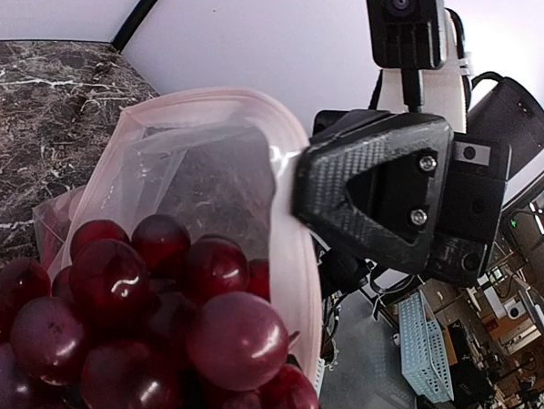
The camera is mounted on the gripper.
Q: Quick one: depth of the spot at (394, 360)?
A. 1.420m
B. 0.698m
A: B.
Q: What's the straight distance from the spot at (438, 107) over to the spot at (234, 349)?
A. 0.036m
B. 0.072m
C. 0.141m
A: C.
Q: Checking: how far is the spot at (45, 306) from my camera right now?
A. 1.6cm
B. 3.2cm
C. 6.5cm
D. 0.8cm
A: C.
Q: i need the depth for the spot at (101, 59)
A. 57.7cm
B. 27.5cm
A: A.
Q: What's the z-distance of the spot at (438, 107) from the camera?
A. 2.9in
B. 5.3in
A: B.
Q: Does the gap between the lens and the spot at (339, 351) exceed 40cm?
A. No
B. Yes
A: B.
